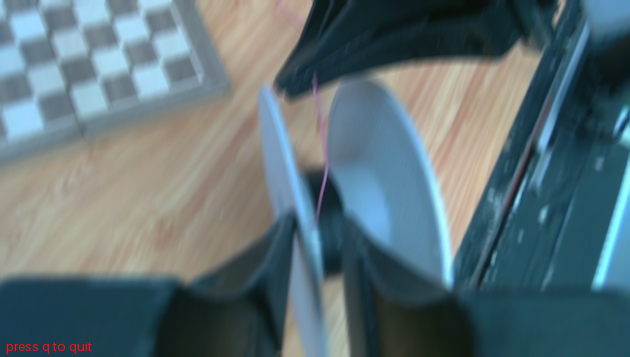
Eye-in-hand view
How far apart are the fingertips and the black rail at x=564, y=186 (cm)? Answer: 38.1
